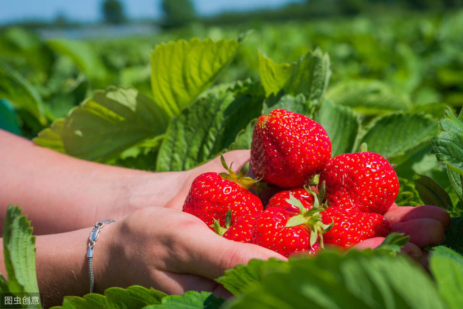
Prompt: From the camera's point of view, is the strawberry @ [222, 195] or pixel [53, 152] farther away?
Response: pixel [53, 152]

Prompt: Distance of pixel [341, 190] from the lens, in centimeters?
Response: 31.6 cm

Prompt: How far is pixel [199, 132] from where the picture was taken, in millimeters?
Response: 412 mm

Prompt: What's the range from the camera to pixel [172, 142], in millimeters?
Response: 415 mm

